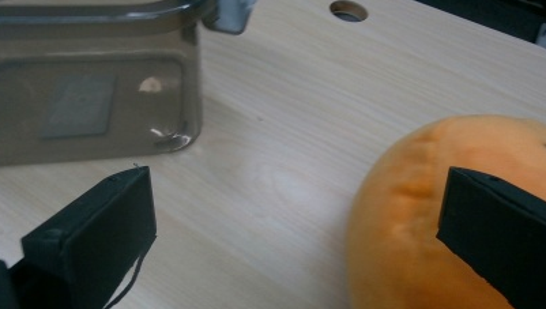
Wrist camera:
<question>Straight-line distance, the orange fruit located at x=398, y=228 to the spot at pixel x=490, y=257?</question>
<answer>That's roughly 64 mm.</answer>
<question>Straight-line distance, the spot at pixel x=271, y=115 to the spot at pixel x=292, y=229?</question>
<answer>That's roughly 106 mm.</answer>
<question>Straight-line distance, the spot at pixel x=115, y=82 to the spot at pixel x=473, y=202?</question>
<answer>That's roughly 287 mm.</answer>
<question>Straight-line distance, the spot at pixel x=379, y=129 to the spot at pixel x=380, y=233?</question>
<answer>That's roughly 152 mm.</answer>
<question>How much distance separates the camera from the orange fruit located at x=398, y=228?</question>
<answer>It's 134 mm away.</answer>
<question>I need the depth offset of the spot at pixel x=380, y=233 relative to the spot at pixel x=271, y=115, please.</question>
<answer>About -129 mm.</answer>
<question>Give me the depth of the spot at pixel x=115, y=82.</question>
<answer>I'd estimate 269 mm.</answer>
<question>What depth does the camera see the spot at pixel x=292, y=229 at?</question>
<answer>The spot at pixel x=292, y=229 sits about 211 mm away.</answer>
